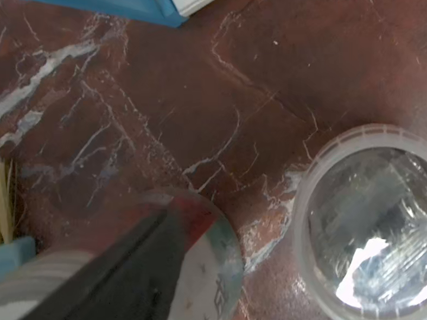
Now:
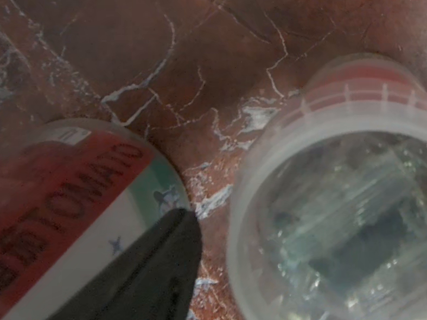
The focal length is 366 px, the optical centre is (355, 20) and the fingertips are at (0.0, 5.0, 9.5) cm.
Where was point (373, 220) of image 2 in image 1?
[383, 214]
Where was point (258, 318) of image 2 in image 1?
[313, 292]
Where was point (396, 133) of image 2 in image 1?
[393, 149]
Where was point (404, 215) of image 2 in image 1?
[402, 209]
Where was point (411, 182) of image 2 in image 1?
[405, 186]
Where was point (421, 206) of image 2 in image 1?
[413, 202]
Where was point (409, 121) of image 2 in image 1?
[401, 141]
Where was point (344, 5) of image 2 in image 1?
[356, 91]
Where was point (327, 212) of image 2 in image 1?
[354, 209]
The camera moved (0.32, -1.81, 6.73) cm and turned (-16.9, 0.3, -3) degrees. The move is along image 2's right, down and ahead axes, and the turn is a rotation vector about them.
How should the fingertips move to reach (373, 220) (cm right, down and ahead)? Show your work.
Match in image 1: (383, 214)
Lens distortion: small
With the camera's turn undone = (383, 214) rotated by (16.9, -0.3, 3) degrees = (372, 92)
Shift in y = 92 - 220 = -128 px
Pixels from centre = 92 - 20 = 72 px
Depth = (focal length · move down - pixels from centre · move ahead) / shift = (366 · (-1.81) - 72 · 6.73) / (-128) = (-662.46 - 484.56) / (-128) = -1147.02 / (-128) = 9.0 cm
Right of the camera ≈ 0.4 cm
Down from the camera ≈ 4.6 cm
From the fingertips = (right, down, depth) - fingertips = (0.4, 4.6, 9.0) - (0.0, 5.0, 9.5) = (0.4, -0.4, -0.5) cm
If I closed now, would that point be between the fingertips? yes
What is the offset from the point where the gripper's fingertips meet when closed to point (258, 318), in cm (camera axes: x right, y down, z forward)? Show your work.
Match in image 1: (313, 292)
Lens distortion: small
With the camera's turn undone = (313, 292) rotated by (16.9, -0.3, 3) degrees = (308, 149)
Shift in y = 149 - 318 = -169 px
Pixels from centre = 149 - 20 = 129 px
Depth = (focal length · move down - pixels from centre · move ahead) / shift = (366 · (-1.81) - 129 · 6.73) / (-169) = (-662.46 - 868.17) / (-169) = -1530.63 / (-169) = 9.1 cm
Right of the camera ≈ -2.4 cm
Down from the camera ≈ 6.9 cm
From the fingertips = (right, down, depth) - fingertips = (-2.4, 6.9, 9.1) - (0.0, 5.0, 9.5) = (-2.4, 1.9, -0.4) cm
If I closed now, would that point be between the fingertips? maybe
